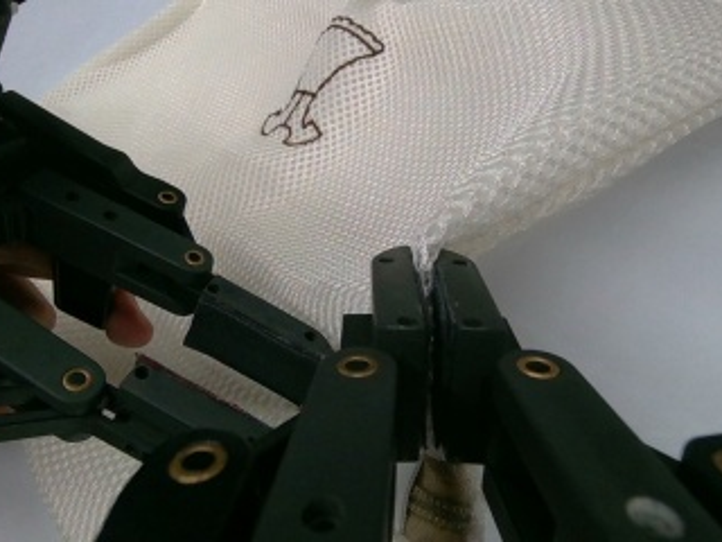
**How far does the surface at (x=461, y=93) lie from the point of view of this shot?**
9.1 inches.

**Hey, which is nearer the camera, the surface at (x=213, y=466) or the surface at (x=495, y=233)?**
Looks like the surface at (x=213, y=466).

**Could you estimate how far the surface at (x=375, y=479) is from the camera?**
Maybe 2.0 inches.

**Quick check: how far is the surface at (x=461, y=93) from the surface at (x=495, y=233)?**
I get 4.6 inches.

**Does the surface at (x=298, y=290) or the surface at (x=84, y=98) sit farther from the camera?**
Farther: the surface at (x=84, y=98)

**Depth to the surface at (x=134, y=95), please.**
Roughly 12.4 inches.

